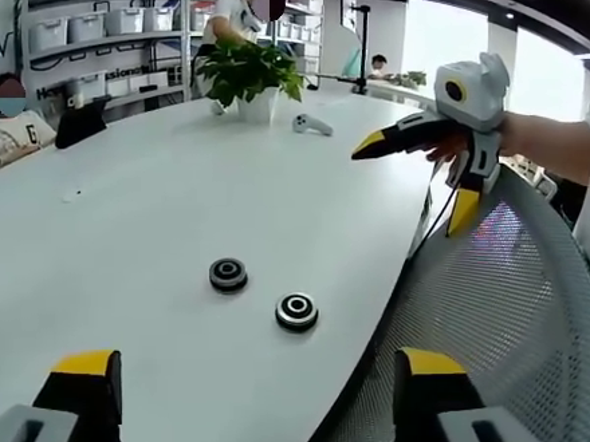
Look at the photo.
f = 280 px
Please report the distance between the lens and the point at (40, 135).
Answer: about 105.8 cm
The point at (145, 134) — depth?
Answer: about 79.5 cm
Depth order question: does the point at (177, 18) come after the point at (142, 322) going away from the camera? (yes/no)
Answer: yes
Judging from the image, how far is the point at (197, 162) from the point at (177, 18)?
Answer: about 228.9 cm
